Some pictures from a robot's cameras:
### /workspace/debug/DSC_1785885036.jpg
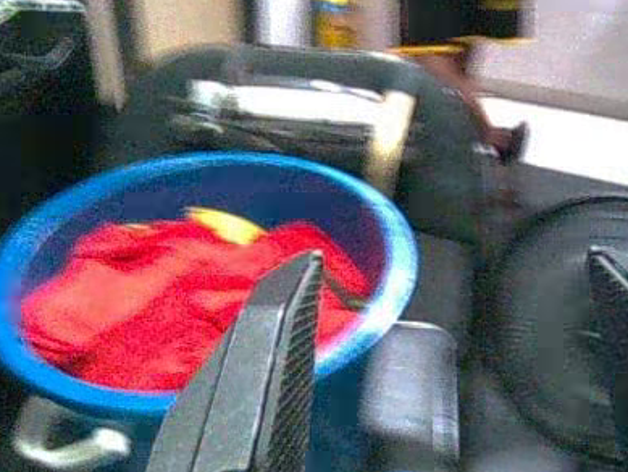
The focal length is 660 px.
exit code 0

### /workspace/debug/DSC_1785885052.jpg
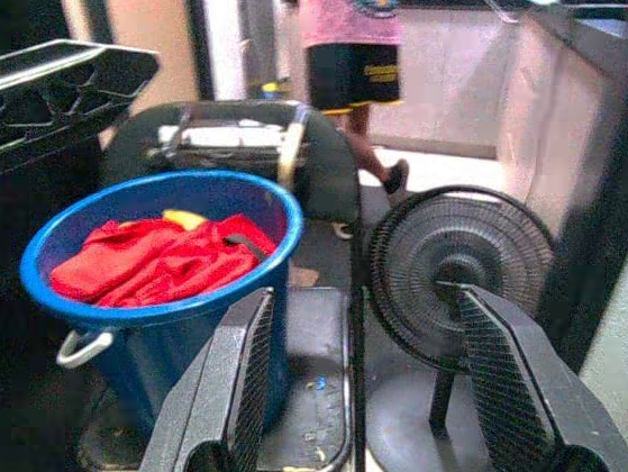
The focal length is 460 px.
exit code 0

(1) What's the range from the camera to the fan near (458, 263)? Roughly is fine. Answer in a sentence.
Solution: Judging by eye, the fan near (458, 263) is 77 cm from the camera.
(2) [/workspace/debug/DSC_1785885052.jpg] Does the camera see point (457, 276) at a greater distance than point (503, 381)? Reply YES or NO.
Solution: YES
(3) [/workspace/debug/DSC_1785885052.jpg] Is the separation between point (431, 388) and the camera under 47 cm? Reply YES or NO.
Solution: NO
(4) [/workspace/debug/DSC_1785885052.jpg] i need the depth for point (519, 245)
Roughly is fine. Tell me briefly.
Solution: Looking through the camera, point (519, 245) is about 70 cm away.
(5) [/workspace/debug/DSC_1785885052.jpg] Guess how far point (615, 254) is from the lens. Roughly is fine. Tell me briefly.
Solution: The z-distance from the camera to point (615, 254) is 44 cm.
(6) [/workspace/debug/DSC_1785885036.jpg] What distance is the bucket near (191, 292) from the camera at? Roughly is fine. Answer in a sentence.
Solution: Along the camera's viewing axis, the bucket near (191, 292) is 56 cm out.
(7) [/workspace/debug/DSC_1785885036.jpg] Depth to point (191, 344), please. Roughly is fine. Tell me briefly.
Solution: In camera coordinates, point (191, 344) has a depth of 52 cm.
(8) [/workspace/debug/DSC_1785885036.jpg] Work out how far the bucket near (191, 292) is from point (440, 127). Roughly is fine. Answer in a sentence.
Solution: The 3D distance between the bucket near (191, 292) and point (440, 127) comes to 31 cm.
